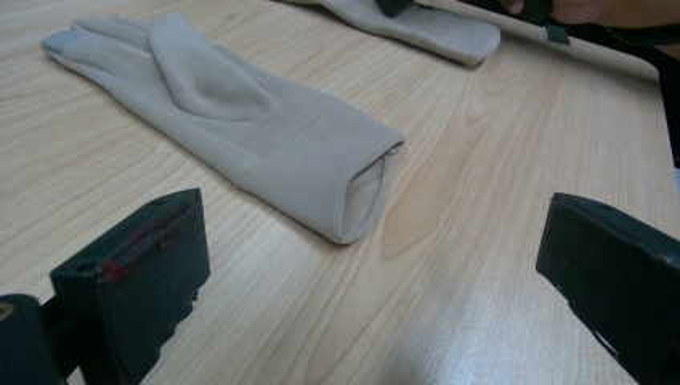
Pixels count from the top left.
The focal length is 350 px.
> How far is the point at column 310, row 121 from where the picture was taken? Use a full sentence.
Seen from the camera, the point at column 310, row 121 lies at a depth of 20.6 centimeters.
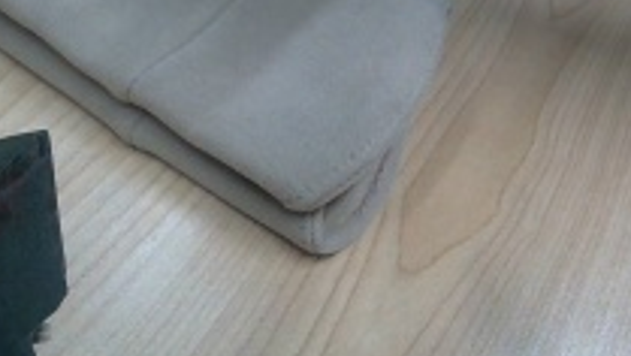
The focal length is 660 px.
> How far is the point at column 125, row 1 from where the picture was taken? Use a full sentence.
Seen from the camera, the point at column 125, row 1 lies at a depth of 17.1 centimeters.
